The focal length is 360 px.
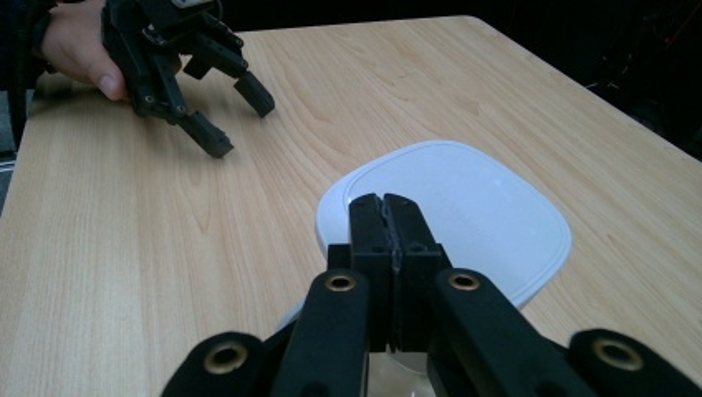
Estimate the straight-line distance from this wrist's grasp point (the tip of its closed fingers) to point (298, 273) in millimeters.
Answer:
141

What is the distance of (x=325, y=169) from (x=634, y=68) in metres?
1.790

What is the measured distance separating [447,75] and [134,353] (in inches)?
16.68

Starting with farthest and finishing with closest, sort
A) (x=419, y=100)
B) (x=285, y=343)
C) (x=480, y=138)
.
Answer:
1. (x=419, y=100)
2. (x=480, y=138)
3. (x=285, y=343)

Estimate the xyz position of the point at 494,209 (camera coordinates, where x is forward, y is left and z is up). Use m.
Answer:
(0.131, -0.053, -0.004)

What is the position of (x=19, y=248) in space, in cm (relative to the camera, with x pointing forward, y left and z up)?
(23.3, 21.6, -3.3)

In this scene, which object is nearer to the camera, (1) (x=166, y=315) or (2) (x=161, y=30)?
(1) (x=166, y=315)

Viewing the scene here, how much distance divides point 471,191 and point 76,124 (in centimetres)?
34.9

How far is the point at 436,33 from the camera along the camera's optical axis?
538 millimetres

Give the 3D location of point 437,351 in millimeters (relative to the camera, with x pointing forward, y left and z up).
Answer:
(73, -18, -31)

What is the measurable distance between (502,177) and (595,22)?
5.533 feet

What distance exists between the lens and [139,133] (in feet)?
1.051

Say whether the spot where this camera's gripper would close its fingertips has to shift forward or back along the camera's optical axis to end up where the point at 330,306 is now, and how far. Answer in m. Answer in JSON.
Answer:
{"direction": "back", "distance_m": 0.048}

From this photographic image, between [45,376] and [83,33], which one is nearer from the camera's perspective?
[45,376]

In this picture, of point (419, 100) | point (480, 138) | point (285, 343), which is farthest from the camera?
point (419, 100)

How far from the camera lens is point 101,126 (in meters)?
0.322

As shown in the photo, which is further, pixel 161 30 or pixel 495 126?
pixel 495 126

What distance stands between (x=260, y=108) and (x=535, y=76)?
35.9 centimetres

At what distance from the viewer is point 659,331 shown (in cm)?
23.4

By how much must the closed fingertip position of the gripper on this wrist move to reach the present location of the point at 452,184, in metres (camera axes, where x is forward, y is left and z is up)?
(0.030, -0.032, 0.012)

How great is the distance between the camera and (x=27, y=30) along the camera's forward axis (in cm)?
29.0

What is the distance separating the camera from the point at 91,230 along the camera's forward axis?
0.811ft

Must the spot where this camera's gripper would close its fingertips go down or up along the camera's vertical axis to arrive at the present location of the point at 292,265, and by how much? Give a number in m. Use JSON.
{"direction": "down", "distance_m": 0.039}

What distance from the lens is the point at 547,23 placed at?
142.1 centimetres

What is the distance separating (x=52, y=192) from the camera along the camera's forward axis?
26.7 cm

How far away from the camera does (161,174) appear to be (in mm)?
289

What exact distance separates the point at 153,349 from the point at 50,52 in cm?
26.9
